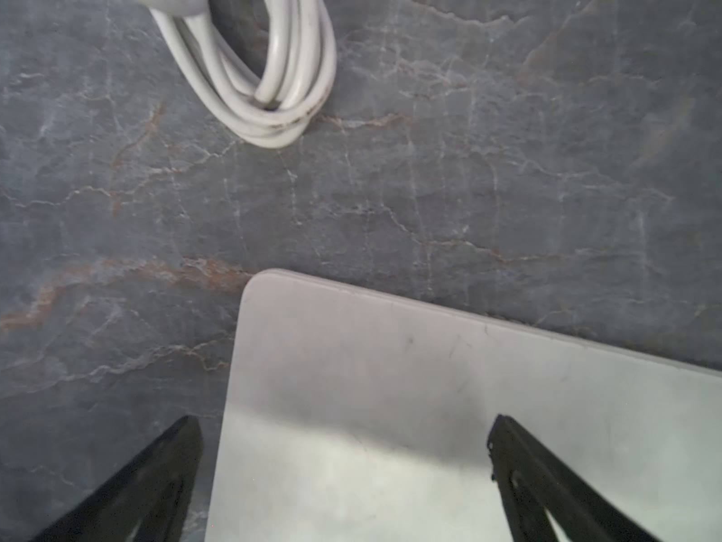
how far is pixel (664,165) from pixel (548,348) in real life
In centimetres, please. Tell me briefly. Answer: Straight line: 6.9 centimetres.
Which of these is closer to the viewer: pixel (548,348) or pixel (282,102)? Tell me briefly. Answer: Pixel (282,102) is closer to the camera.
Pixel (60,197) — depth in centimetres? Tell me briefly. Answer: Depth: 11.0 centimetres.
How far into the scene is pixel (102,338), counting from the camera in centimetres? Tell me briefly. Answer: Around 11.7 centimetres.
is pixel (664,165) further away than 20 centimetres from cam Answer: No.
